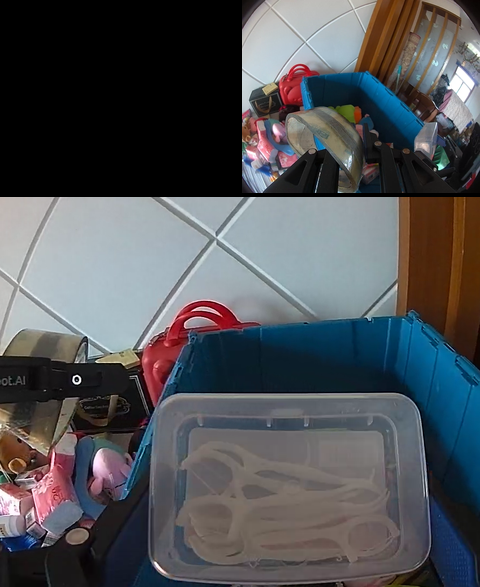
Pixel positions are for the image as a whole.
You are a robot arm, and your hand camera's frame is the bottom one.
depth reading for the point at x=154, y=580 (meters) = 0.265
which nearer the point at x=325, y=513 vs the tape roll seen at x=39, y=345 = point at x=325, y=513
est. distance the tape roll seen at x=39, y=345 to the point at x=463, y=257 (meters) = 0.777
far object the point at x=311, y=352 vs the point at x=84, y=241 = point at x=84, y=241
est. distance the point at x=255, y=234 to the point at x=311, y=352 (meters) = 0.343
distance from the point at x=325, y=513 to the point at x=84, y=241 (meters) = 0.872
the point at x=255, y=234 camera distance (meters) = 0.719
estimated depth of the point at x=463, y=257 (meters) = 0.569
